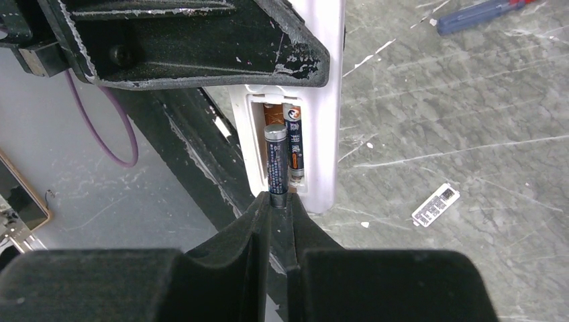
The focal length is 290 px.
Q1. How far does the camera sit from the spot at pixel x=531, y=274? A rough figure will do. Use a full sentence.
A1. From the lens, the spot at pixel x=531, y=274 is about 34 cm away.

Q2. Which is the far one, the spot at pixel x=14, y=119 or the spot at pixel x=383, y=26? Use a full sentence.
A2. Of the pair the spot at pixel x=14, y=119 and the spot at pixel x=383, y=26, the one farther out is the spot at pixel x=14, y=119.

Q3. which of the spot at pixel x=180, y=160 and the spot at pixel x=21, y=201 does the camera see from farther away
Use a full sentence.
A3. As for the spot at pixel x=180, y=160 and the spot at pixel x=21, y=201, the farther away is the spot at pixel x=21, y=201.

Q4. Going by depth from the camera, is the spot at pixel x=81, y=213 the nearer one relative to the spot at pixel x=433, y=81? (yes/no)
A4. no

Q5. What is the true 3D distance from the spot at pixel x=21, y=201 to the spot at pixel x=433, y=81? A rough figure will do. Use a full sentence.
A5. Going straight from the spot at pixel x=21, y=201 to the spot at pixel x=433, y=81 covers 72 cm.

